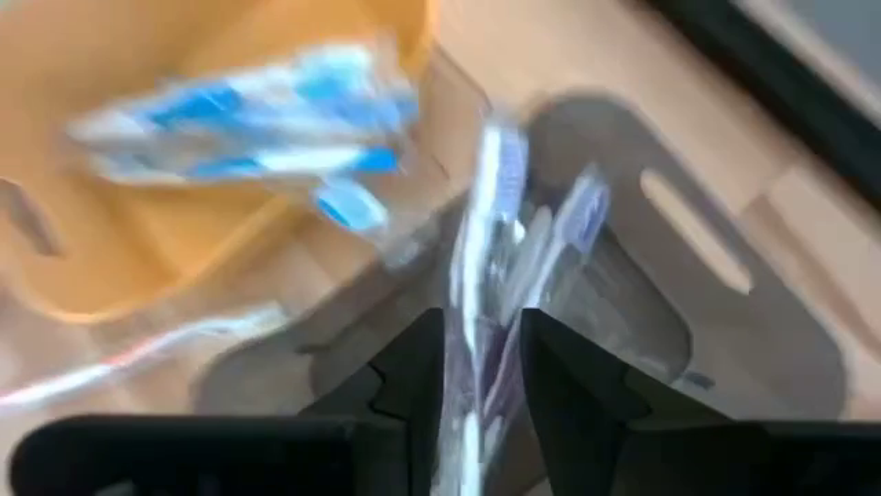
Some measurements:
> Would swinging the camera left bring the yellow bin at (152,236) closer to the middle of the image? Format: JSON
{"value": "yes"}
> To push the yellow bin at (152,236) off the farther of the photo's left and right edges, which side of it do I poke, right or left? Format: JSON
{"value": "left"}
